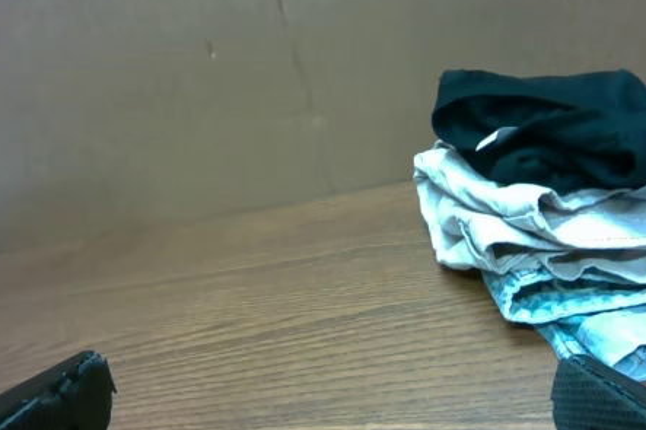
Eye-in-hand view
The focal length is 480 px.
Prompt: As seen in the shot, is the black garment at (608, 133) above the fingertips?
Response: Yes

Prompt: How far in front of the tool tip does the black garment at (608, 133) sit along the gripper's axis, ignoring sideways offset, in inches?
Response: ~8.8 inches

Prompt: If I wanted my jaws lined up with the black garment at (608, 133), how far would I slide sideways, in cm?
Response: Right: 17.6 centimeters

